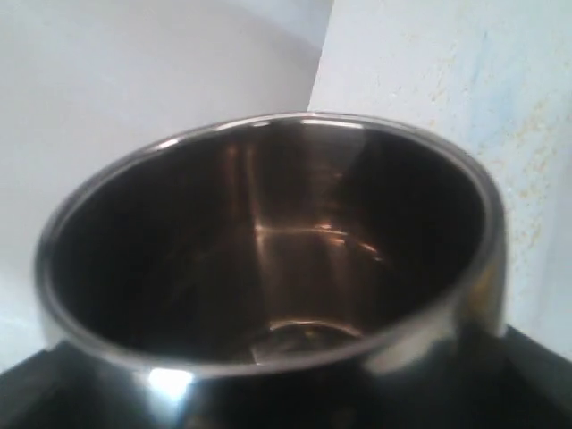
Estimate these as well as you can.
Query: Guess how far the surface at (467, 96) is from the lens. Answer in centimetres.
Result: 34.6cm
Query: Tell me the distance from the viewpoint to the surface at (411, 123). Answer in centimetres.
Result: 39.0cm
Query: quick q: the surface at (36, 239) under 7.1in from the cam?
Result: no
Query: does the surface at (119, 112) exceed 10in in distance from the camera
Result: yes
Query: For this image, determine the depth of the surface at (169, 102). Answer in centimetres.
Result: 50.7cm
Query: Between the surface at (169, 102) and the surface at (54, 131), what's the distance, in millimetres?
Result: 123mm
